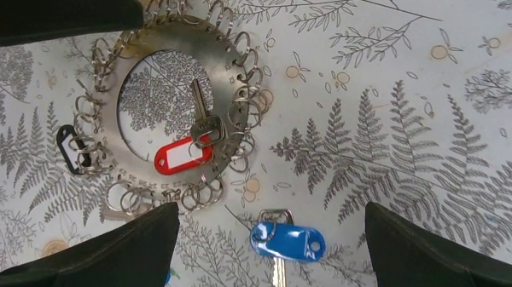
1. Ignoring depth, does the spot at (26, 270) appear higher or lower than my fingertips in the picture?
lower
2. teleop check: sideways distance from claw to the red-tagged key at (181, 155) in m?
left by 0.065 m
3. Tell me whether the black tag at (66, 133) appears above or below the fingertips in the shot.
above
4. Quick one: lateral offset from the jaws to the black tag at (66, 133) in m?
left by 0.175 m
